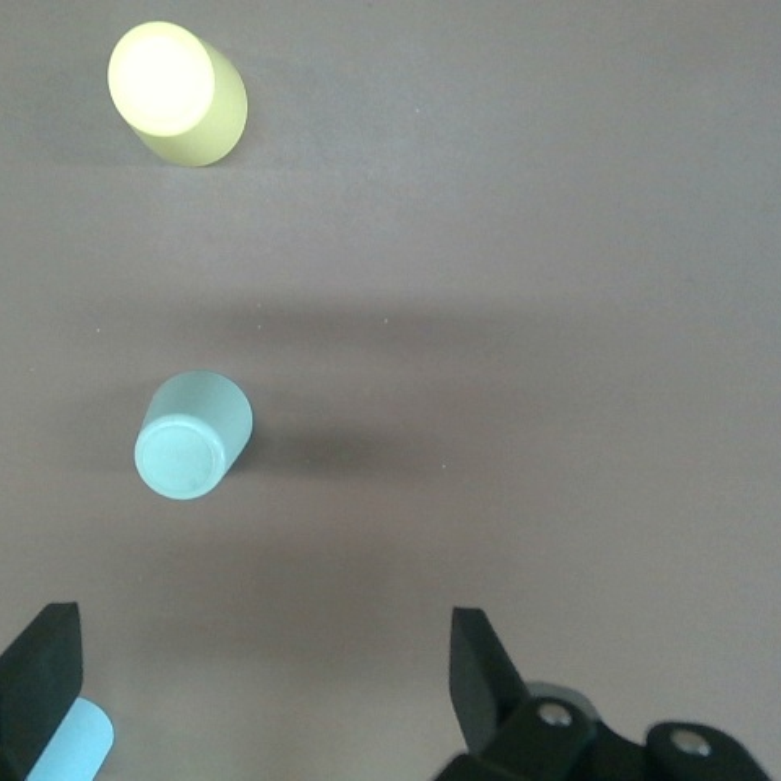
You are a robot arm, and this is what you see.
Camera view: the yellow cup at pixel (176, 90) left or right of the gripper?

Left.

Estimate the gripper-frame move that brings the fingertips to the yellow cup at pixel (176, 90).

Left 6.0 cm; up 20.0 cm; forward 19.4 cm.

